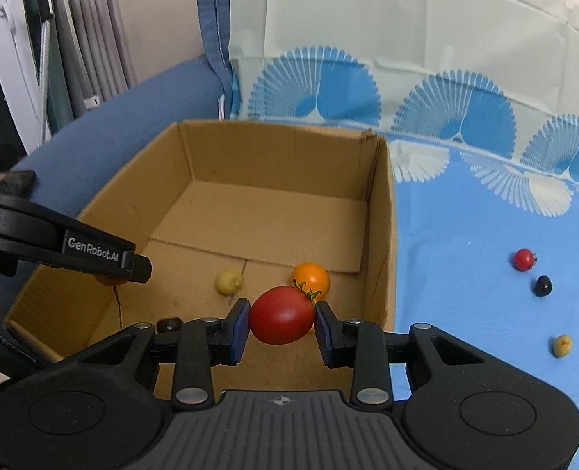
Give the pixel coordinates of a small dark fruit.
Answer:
(170,323)

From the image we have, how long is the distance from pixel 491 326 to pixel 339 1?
0.59 metres

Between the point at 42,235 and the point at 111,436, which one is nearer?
the point at 111,436

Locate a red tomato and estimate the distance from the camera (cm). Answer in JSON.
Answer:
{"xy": [282, 315], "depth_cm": 12.7}

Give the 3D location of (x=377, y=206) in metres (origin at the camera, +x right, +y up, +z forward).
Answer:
(0.095, 0.031, 0.320)

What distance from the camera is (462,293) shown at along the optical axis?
1.073 feet

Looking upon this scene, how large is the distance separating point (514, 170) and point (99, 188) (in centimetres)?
71.7

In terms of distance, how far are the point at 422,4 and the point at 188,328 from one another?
0.63 meters

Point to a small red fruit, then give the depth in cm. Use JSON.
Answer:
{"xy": [525, 258], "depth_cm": 33.0}

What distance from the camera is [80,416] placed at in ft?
0.14

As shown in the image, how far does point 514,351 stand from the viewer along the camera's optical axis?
0.856 feet

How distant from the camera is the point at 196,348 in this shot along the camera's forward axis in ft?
0.26

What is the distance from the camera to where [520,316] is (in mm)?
290

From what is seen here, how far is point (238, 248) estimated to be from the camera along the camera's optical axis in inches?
14.17

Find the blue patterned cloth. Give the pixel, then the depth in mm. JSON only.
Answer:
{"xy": [470, 247], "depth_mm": 377}

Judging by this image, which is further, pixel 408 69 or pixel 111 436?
pixel 408 69

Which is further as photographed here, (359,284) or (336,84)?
(336,84)

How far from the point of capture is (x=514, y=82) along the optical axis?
0.43 meters

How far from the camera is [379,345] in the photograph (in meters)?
0.08

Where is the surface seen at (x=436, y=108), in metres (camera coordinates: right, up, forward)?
(0.288, 0.246, 0.514)

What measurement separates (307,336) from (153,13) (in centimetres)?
99.8
